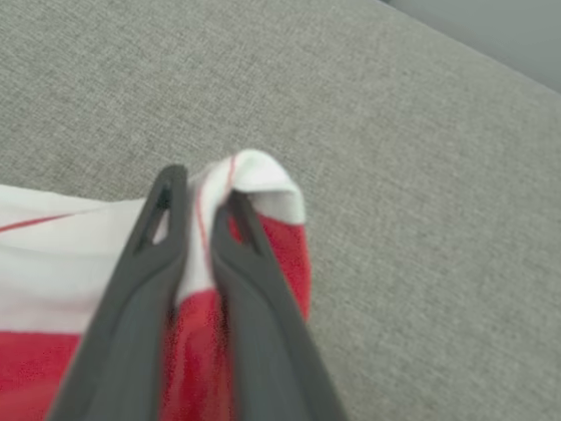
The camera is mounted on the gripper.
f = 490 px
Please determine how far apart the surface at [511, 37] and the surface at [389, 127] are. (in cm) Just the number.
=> 37.9
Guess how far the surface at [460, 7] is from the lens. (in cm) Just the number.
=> 49.6
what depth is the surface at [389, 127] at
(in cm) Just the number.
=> 20.0
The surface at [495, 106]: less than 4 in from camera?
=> Nope.
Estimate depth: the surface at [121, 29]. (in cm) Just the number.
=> 18.1
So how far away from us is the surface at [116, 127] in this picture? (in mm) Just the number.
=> 164
